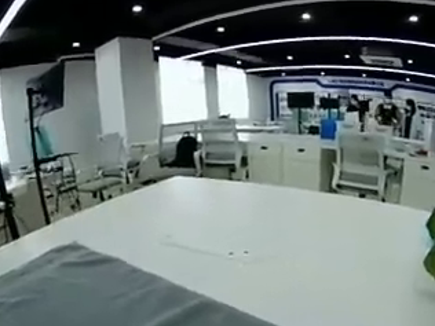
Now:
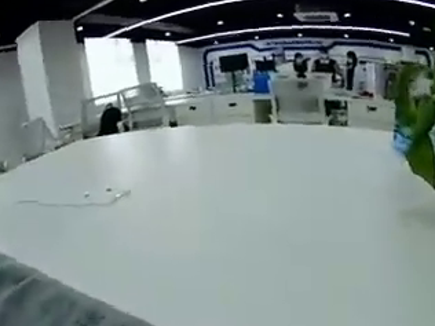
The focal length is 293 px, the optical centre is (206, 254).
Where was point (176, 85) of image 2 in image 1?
[243, 114]
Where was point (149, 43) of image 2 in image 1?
[219, 68]
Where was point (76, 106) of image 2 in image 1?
[154, 128]
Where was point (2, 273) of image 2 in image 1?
[204, 304]
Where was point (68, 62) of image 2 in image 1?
[143, 80]
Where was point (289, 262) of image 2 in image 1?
[356, 316]
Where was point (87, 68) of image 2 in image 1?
[159, 86]
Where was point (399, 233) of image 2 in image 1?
[410, 306]
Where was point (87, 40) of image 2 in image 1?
[161, 59]
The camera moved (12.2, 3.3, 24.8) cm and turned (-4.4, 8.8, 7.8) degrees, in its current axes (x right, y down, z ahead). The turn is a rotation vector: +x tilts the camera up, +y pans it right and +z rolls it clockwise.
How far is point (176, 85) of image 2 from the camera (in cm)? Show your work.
In image 1: (243, 114)
Lens distortion: too large to triangulate
Depth ≈ 579.8 cm
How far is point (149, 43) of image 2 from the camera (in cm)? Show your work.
In image 1: (219, 68)
Lens distortion: too large to triangulate
Depth ≈ 507.9 cm
